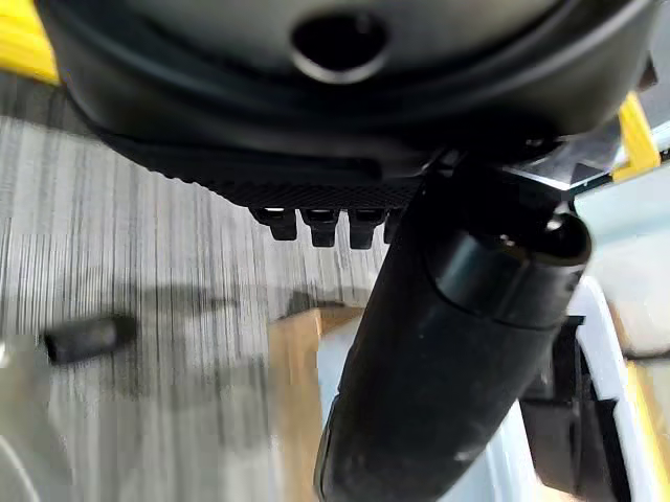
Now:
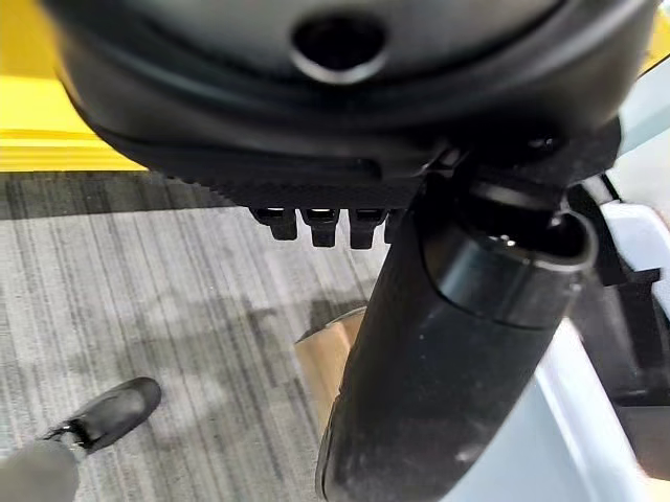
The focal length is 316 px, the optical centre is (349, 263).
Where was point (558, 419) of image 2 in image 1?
hidden
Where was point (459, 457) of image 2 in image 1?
on the gripper
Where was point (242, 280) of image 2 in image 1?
[237, 253]
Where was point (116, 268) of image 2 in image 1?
[128, 208]
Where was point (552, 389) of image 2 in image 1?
hidden
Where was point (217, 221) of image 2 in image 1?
hidden
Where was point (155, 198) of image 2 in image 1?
hidden
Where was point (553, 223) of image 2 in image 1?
on the gripper
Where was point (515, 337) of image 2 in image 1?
on the gripper
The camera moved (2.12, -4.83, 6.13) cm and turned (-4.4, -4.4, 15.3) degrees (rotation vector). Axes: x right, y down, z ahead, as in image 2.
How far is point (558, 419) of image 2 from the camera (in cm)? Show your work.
In image 1: hidden, so can't triangulate
Depth by eye ~ 21.2 cm
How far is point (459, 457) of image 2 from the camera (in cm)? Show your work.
In image 1: it moves with the camera, so can't triangulate
Depth by eye ~ 8.7 cm
